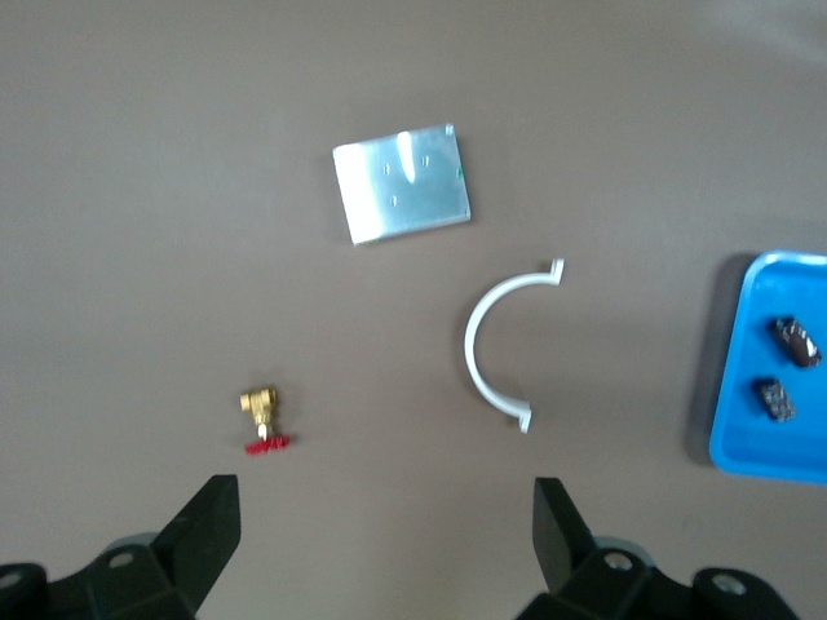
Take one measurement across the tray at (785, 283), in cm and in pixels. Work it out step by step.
Physical size: about 26.4 cm
Edges: (768, 252), (768, 475)
Size in the image = 475 - 252 = 223 px
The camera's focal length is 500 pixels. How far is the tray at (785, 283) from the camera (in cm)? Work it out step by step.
Depth = focal length * physical size / size in the image = 500 * 26.4 / 223 = 59.2 cm
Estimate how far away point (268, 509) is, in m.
0.615
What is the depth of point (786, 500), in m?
0.624
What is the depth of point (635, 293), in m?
0.588
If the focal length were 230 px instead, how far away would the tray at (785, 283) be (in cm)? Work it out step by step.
Depth = focal length * physical size / size in the image = 230 * 26.4 / 223 = 27.2 cm
